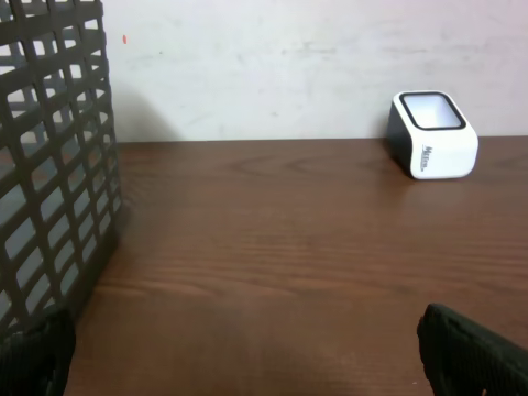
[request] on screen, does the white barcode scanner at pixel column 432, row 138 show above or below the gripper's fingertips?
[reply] above
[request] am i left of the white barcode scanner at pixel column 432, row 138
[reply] yes
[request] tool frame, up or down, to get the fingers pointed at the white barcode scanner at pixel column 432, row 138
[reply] down
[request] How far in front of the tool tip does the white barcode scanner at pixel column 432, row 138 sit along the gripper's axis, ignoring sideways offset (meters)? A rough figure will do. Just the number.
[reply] 0.37
